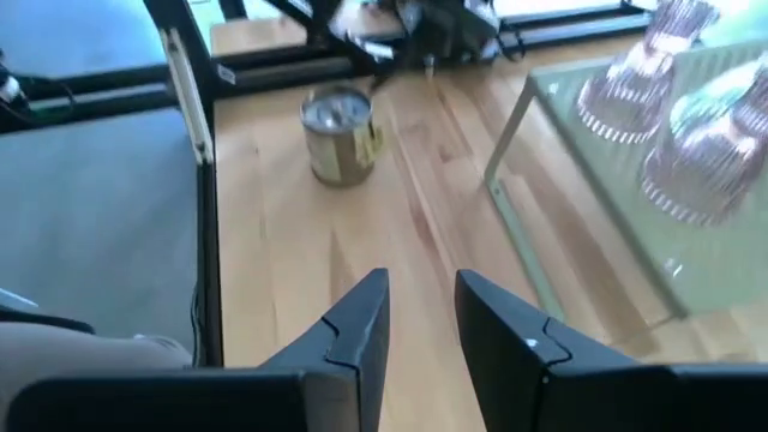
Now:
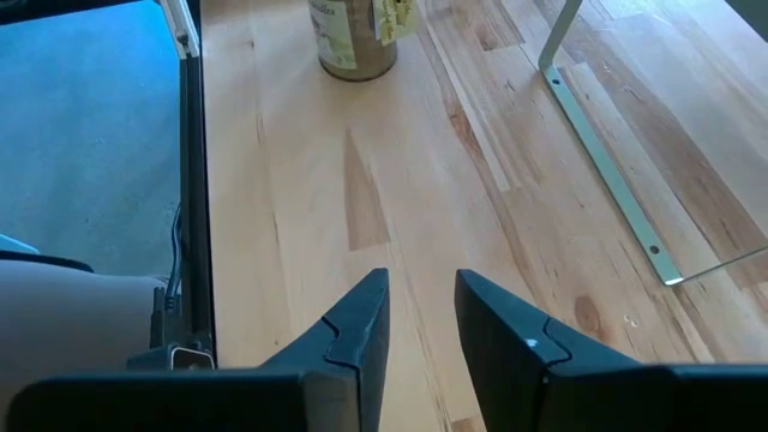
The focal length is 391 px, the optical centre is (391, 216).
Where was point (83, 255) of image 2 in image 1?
[70, 301]
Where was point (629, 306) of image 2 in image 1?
hidden
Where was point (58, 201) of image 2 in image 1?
[49, 247]
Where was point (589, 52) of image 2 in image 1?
[525, 167]
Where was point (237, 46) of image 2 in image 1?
[244, 153]
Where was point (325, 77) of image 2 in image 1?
[316, 183]
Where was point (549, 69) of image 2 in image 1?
[492, 180]
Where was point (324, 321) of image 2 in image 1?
on the gripper
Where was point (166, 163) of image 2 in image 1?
[158, 213]
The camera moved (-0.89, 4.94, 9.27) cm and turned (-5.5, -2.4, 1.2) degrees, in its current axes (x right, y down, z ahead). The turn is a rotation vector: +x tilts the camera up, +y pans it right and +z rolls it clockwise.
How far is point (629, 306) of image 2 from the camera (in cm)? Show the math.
Match in image 1: hidden, so can't triangulate
Depth ~ 26.9 cm
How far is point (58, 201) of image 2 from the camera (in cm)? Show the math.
Match in image 1: (49, 247)
Lens distortion: small
With the camera's turn undone = (49, 247) rotated by (5.5, 2.4, -1.2) degrees = (78, 216)
Disparity in x = 78 - 58 = 20 px
Pixels from centre = 78 - 391 = -313 px
Depth = (focal length * move right - pixels from centre * move ahead) / disparity = (391 * (-0.89) - (-313) * 9.27) / 20 = (-347.99 - (-2901.51)) / 20 = 2553.52 / 20 = 127.7 cm
